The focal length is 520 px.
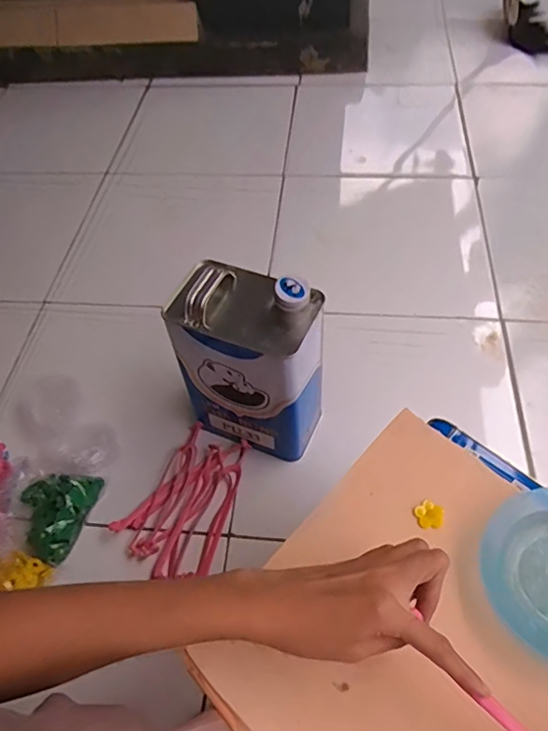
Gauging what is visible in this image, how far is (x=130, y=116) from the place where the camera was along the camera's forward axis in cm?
123.8

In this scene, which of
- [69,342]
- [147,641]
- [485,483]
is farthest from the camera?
[69,342]

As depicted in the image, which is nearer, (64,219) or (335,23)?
(335,23)

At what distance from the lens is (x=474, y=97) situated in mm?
1477

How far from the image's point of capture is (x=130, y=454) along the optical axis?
0.814 m

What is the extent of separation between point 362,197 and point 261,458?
0.965 m

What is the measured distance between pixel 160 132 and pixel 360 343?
73.0 cm

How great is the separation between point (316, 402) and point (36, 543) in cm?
39.1

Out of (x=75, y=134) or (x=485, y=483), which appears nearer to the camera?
(x=485, y=483)

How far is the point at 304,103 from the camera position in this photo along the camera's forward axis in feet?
4.259

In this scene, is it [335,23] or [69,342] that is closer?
[69,342]

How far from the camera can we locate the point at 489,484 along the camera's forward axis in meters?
0.433

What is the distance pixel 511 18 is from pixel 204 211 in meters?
0.993

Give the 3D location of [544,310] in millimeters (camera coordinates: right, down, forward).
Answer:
(434, -88, 840)

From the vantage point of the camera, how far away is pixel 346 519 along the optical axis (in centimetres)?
41.8

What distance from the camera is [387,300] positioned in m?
1.110

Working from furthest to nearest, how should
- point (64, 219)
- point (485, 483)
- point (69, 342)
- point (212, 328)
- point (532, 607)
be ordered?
point (64, 219) > point (69, 342) > point (212, 328) > point (485, 483) > point (532, 607)

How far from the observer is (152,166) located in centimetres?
122.8

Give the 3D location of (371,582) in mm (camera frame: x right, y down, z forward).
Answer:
(61, 136, 320)

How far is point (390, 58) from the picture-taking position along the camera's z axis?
58.26 inches

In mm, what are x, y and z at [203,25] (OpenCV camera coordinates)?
(-166, -799, 1271)

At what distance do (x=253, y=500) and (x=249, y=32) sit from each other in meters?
1.170

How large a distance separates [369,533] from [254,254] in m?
0.649
